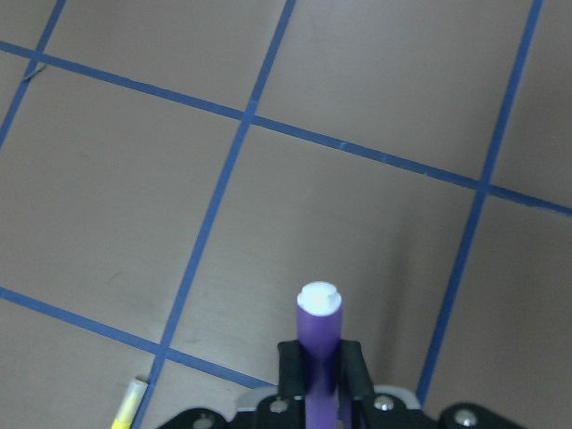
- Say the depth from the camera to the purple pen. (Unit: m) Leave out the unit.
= 0.144
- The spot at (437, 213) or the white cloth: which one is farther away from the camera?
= not in view
